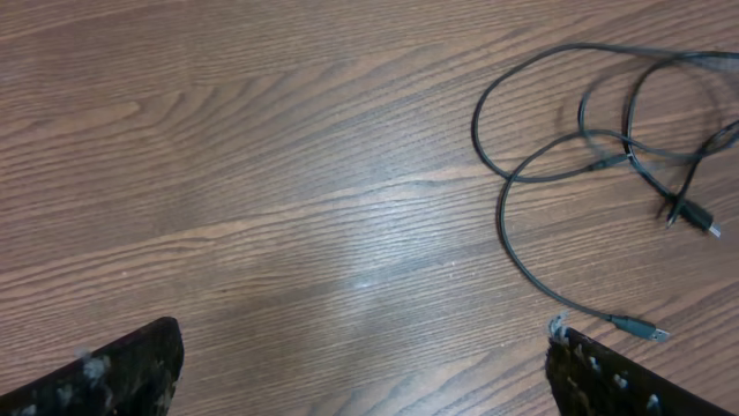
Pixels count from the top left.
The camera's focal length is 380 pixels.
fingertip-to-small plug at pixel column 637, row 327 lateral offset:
23.4 cm right
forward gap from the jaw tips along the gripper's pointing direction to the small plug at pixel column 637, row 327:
17.6 cm
